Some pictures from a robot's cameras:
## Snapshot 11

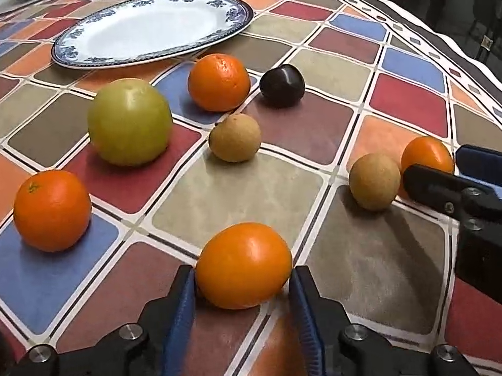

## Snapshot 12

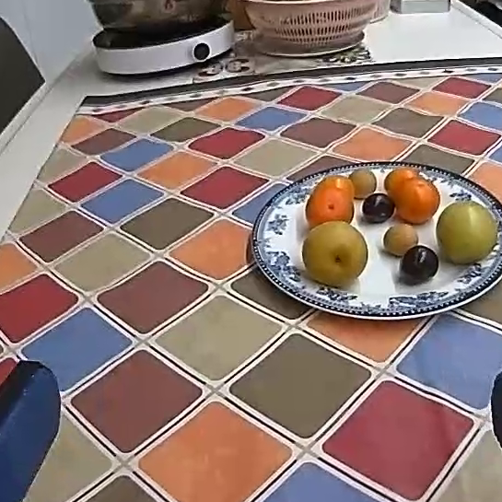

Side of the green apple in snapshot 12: right.
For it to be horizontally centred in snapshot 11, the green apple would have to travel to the right.
